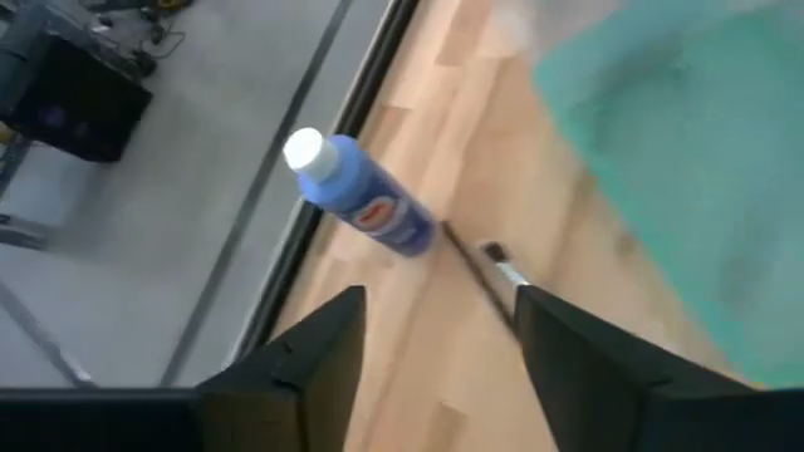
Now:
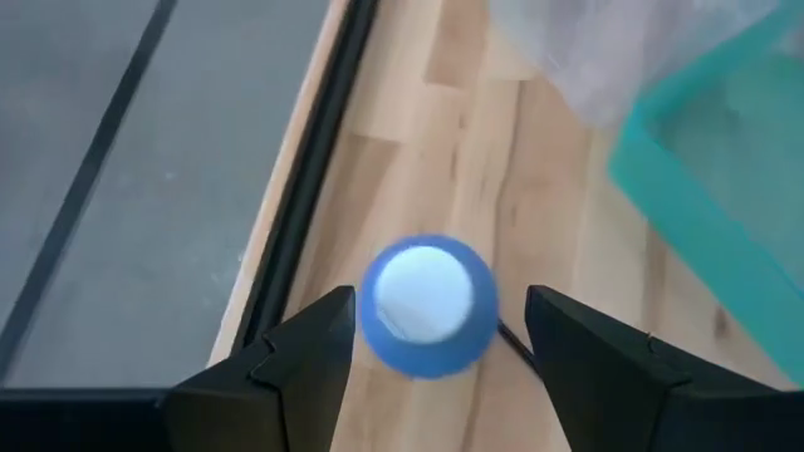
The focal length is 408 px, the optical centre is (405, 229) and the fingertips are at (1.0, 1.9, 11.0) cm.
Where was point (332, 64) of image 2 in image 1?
[373, 53]
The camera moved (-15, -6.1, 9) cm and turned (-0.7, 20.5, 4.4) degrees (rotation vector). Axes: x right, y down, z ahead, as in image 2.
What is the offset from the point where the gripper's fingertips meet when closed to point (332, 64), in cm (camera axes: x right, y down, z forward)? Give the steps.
In image 1: (373, 53)
Lens distortion: small
Without the rotation = (373, 53) rotated by (0.7, -20.5, -4.4) degrees = (198, 37)
Parallax in x = 198 − 332 = -134 px
Pixels from centre = 198 − 405 = -207 px
Depth = (focal length × move right − pixels from centre × move ahead) / parallax = (408 × (-15) − (-207) × 9) / (-134) = (-6120 − (-1863)) / (-134) = -4257 / (-134) = 31.8 cm
Right of the camera = (x − centre x) × depth / focal length = (332 − 405) × 31.8 / 408 = -5.7 cm
Down from the camera = (y − centre y) × depth / focal length = (64 − 229) × 31.8 / 408 = -12.9 cm
Offset = (right, down, depth) − fingertips = (-5.7, -12.9, 31.8) − (1.0, 1.9, 11.0) = (-6.7, -14.8, 20.8) cm
Between the fingers? no
